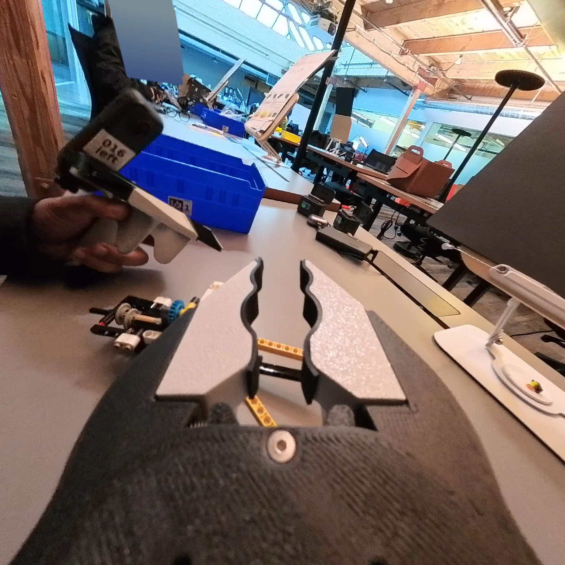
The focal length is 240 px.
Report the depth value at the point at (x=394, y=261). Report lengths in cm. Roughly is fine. Maybe 63 centimetres.
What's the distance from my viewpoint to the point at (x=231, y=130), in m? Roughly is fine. Estimated at 1.71 metres.
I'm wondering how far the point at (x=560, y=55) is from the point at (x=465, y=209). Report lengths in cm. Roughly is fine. Close to 625 centimetres.
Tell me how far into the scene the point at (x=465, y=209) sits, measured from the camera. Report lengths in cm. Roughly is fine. Somewhere near 36 centimetres.
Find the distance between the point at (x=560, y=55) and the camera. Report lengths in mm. 3684 millimetres, roughly.
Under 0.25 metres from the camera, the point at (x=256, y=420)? yes
